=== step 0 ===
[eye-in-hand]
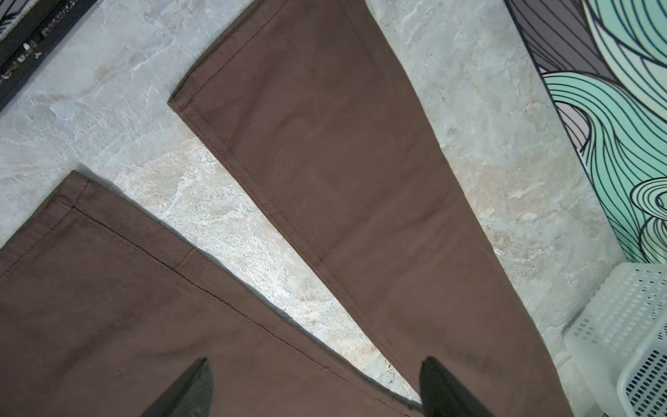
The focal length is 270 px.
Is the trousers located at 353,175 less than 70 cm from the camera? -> yes
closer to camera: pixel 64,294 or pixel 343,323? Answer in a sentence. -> From the camera's viewpoint, the closer of pixel 64,294 and pixel 343,323 is pixel 64,294.
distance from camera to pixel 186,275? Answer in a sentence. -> Seen from the camera, pixel 186,275 lies at a depth of 27 cm.
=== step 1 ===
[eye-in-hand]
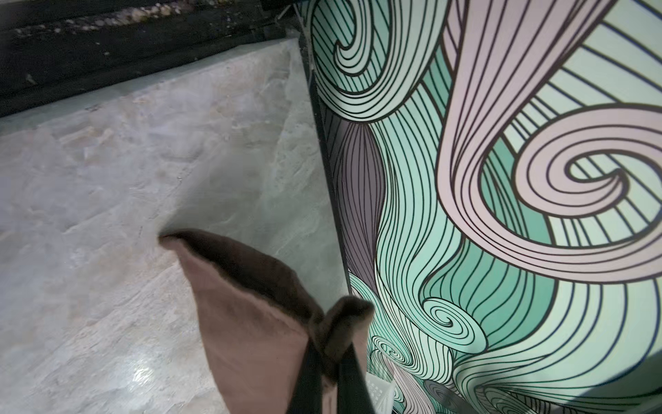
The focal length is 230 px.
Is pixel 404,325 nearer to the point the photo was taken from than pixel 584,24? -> no
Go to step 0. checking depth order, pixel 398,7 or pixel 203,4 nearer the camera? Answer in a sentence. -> Of pixel 398,7 and pixel 203,4, the shallower in depth is pixel 203,4.
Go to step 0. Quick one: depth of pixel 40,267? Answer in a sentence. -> Pixel 40,267 has a depth from the camera of 22 cm.
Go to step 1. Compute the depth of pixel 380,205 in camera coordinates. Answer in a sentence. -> The scene depth at pixel 380,205 is 34 cm.
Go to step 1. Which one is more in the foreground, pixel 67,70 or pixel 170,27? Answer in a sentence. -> Comparing pixel 67,70 and pixel 170,27, the smaller distance from the camera belongs to pixel 67,70.
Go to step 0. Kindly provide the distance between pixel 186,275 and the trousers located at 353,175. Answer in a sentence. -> The straight-line distance between pixel 186,275 and the trousers located at 353,175 is 21 cm.
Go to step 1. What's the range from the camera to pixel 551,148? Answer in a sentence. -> Pixel 551,148 sits 18 cm from the camera.
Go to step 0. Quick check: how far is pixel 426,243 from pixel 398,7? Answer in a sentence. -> distance from pixel 426,243 to pixel 398,7 is roughly 27 cm
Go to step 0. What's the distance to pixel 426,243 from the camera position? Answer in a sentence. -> Along the camera's viewing axis, pixel 426,243 is 38 cm out.
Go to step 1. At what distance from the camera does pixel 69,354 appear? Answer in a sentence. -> The image puts pixel 69,354 at a depth of 18 cm.
